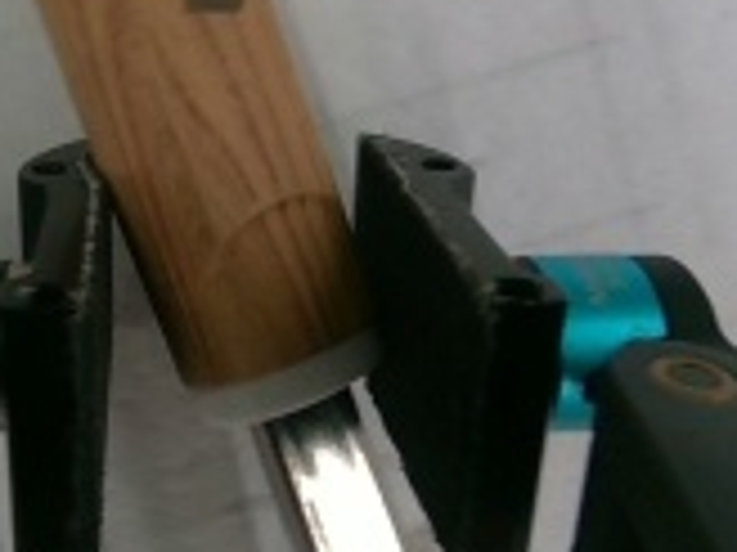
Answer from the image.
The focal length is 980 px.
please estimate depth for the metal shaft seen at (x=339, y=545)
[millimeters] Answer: about 100 mm
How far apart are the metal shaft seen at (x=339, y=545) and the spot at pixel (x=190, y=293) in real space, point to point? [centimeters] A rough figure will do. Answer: about 3 cm
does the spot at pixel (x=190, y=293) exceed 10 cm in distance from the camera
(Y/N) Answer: N
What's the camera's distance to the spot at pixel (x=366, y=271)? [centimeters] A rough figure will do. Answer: about 9 cm
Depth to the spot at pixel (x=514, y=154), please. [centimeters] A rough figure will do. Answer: about 12 cm
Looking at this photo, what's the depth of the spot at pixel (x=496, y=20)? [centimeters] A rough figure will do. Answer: about 11 cm
